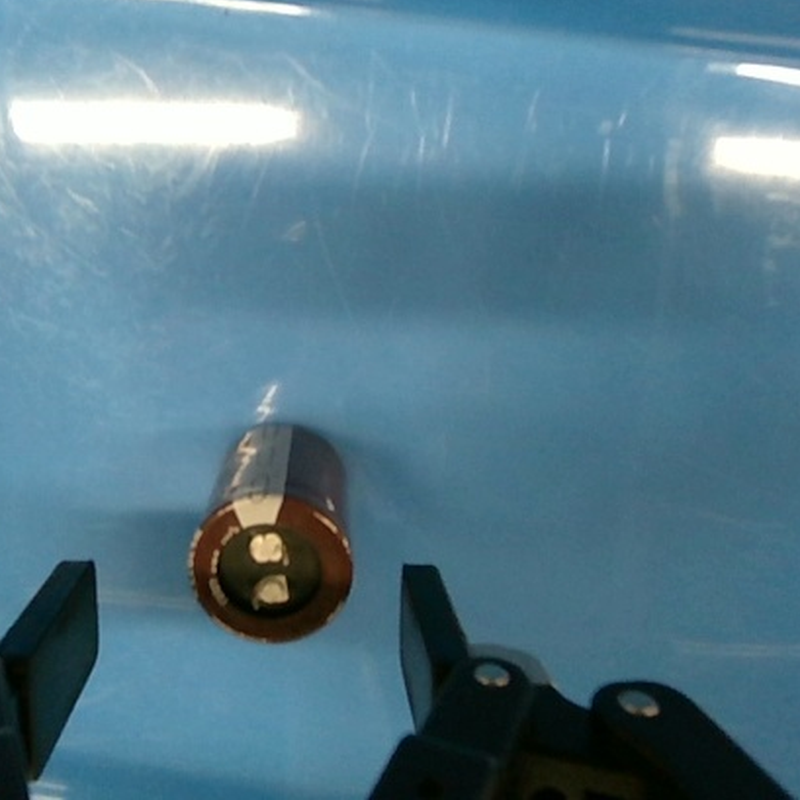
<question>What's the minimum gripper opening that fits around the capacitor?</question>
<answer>2.8 cm</answer>
